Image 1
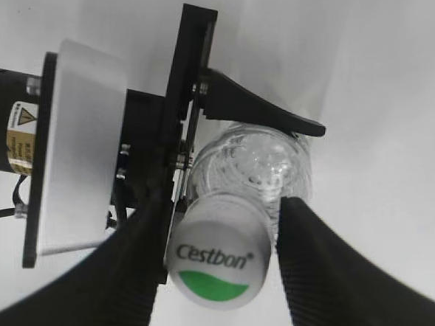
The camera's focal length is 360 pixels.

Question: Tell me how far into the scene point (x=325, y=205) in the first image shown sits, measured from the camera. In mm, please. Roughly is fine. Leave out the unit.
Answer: 273

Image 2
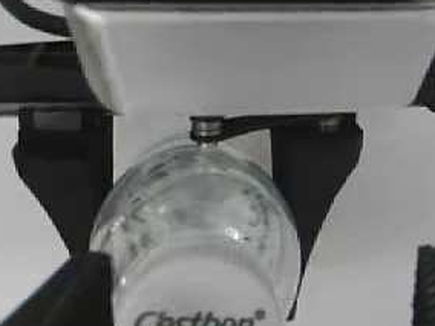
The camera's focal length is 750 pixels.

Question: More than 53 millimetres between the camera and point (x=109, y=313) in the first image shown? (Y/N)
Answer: Y

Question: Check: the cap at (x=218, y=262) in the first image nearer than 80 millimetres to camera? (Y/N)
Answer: N

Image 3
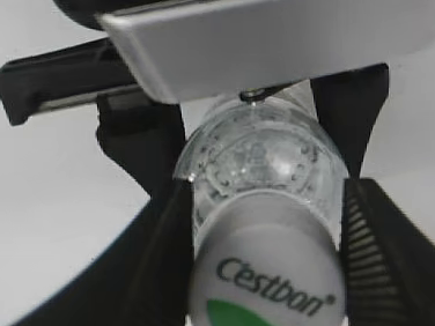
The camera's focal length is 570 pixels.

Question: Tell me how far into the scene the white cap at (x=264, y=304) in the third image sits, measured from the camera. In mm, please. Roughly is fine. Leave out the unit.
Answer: 110

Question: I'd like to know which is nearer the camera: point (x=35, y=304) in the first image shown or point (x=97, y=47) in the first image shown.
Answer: point (x=35, y=304) in the first image shown

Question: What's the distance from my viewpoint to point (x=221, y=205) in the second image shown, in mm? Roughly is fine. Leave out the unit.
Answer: 183

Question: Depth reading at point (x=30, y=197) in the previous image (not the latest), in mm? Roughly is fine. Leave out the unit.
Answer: 308

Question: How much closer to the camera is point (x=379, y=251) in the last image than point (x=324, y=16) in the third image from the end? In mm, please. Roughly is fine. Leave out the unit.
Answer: 146

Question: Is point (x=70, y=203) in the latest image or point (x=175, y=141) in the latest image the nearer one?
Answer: point (x=175, y=141) in the latest image

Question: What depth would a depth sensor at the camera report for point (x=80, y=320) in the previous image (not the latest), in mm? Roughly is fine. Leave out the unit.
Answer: 101

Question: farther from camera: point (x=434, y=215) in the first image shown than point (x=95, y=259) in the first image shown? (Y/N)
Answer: Y

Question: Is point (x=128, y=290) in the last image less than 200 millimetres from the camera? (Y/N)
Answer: Y

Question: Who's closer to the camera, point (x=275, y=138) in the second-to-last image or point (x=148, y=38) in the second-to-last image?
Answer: point (x=148, y=38) in the second-to-last image

